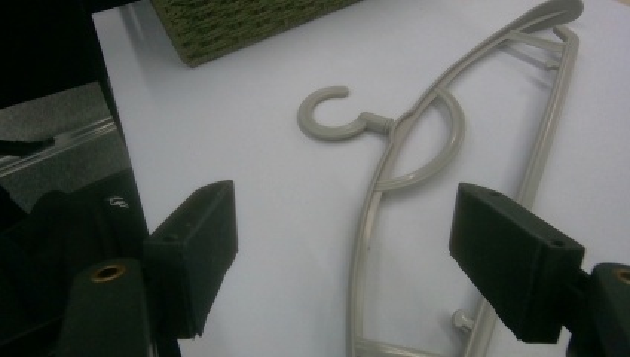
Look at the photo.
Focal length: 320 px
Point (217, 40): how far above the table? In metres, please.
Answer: 0.018
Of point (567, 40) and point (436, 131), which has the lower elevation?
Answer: point (436, 131)
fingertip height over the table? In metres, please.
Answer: 0.100
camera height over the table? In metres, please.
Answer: 0.198
